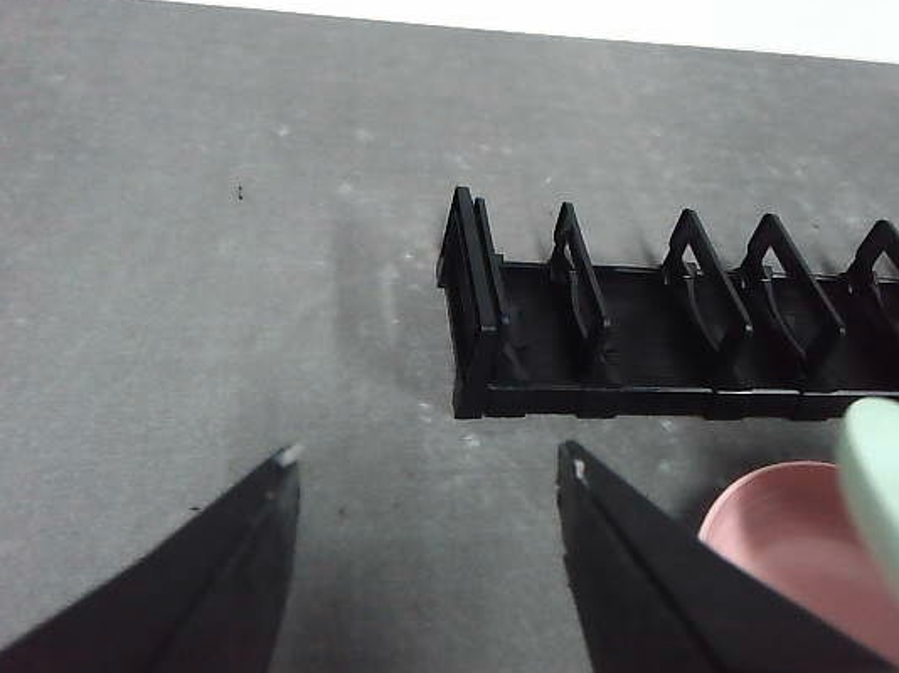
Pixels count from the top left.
The side-to-side move that centers the gripper on the pink plate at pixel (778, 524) is 7 inches to the right.
The separation between the fingertips and the rack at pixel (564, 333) measures 15 inches.
The camera sees the pink plate at a depth of 16 inches.
The up/down offset of the pink plate from the tool axis, in the gripper's own frame, is 8 inches down.
